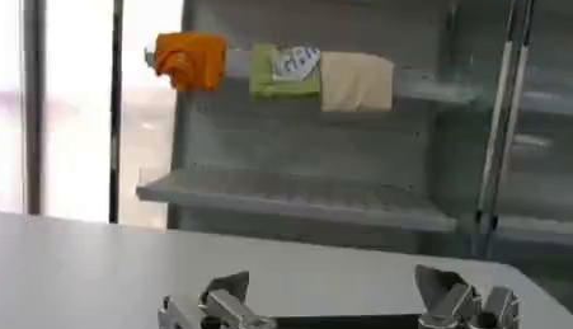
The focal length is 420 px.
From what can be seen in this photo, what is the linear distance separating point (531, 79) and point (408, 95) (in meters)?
0.444

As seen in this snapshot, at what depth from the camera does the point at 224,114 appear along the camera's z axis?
5.044 feet

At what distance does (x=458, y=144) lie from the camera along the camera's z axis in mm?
1250

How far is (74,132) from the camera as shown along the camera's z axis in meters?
1.851

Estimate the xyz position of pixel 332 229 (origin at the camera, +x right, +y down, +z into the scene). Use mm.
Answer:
(169, 236, 1517)

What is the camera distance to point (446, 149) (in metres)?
1.366

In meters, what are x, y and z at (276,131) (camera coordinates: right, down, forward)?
(-0.033, -0.116, 1.529)

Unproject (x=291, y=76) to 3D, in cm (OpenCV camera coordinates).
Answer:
(1.6, -22.8, 112.5)

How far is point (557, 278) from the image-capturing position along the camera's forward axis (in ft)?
4.572

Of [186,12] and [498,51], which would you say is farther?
[186,12]

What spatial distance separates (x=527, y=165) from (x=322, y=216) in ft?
2.635

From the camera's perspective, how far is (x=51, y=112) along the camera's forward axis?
73.03 inches

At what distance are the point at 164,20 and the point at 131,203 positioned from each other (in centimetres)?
73.7

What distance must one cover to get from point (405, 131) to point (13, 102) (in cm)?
162.7

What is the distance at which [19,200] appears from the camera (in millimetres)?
1936

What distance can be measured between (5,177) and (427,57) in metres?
1.831

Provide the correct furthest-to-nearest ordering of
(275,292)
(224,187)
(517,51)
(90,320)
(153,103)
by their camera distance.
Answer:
(153,103)
(224,187)
(517,51)
(275,292)
(90,320)

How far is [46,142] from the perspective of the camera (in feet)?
6.149

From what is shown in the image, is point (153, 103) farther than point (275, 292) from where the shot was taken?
Yes

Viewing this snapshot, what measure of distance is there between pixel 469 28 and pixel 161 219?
1.316 metres

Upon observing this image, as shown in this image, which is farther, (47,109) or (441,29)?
(47,109)

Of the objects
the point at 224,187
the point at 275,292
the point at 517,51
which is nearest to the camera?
the point at 275,292

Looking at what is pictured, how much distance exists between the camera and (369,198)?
1294 mm
